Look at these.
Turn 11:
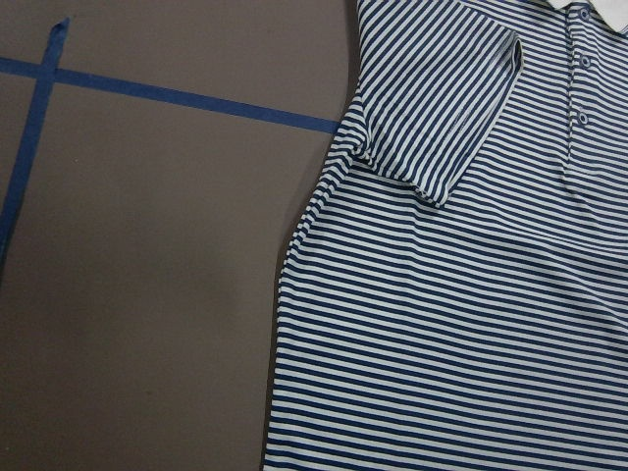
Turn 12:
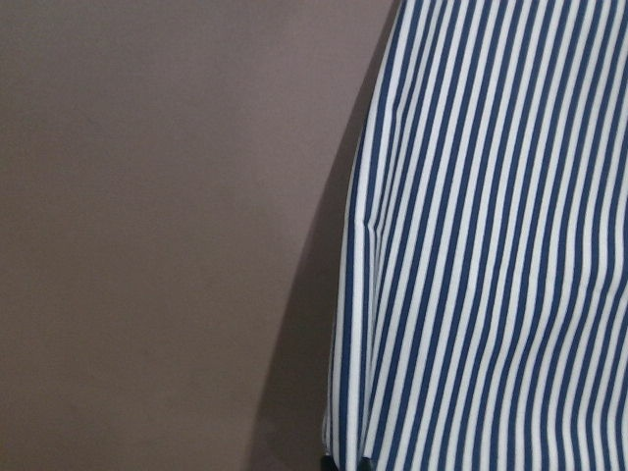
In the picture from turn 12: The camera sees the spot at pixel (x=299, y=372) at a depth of 18.8 centimeters.
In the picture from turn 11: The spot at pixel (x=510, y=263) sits 32.9 centimeters from the camera.
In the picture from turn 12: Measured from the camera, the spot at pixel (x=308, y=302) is 18.8 centimeters away.
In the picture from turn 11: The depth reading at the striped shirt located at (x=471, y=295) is 32.0 centimeters.
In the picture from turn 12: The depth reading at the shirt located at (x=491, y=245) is 19.0 centimeters.
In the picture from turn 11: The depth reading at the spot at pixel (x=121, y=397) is 26.3 centimeters.
